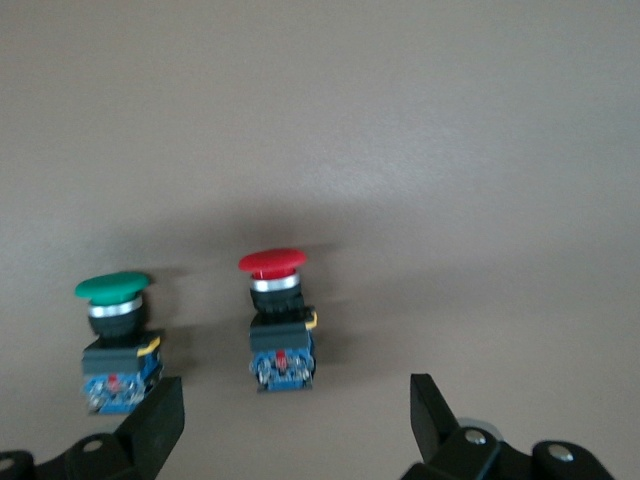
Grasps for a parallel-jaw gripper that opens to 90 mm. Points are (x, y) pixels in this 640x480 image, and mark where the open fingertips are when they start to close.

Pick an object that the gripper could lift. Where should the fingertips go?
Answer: [[82, 337], [177, 336]]

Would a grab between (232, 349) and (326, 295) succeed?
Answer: Yes

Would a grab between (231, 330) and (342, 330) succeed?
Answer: Yes

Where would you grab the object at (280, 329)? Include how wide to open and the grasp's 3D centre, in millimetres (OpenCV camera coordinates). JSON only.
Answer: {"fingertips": [[238, 317], [333, 311]], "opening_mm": 60, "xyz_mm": [-23, 45, 242]}

